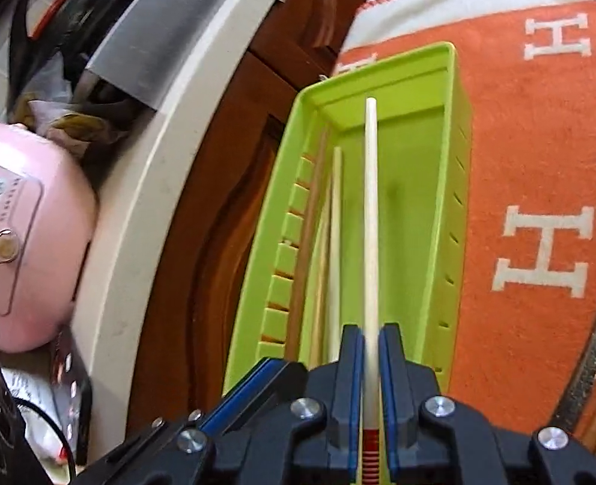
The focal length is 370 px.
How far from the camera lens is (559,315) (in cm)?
12.9

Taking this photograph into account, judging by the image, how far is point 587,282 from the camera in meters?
0.123

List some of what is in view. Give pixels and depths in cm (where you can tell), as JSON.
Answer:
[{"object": "orange cloth", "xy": [542, 126], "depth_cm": 16.0}, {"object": "white chopstick", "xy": [371, 198]}, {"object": "pink cooker", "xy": [2, 234]}]

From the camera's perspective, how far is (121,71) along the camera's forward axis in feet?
0.982

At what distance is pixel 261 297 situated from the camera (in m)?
0.216

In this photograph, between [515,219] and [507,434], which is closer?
[507,434]

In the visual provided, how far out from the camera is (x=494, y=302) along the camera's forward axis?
15.3cm

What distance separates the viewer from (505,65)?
18.8 centimetres

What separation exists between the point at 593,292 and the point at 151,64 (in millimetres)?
398

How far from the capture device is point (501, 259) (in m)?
0.158

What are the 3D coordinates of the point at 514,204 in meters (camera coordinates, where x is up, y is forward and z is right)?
(0.019, 0.161, 0.108)

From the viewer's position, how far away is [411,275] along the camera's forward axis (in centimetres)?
18.9

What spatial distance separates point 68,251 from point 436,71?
14.25 inches

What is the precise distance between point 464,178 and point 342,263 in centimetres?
9.0

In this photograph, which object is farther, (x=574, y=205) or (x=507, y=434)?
(x=574, y=205)

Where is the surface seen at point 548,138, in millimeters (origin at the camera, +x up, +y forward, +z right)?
(56, 155, 130)

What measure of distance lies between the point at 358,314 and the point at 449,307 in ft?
0.203

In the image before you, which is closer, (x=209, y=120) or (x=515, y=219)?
(x=515, y=219)
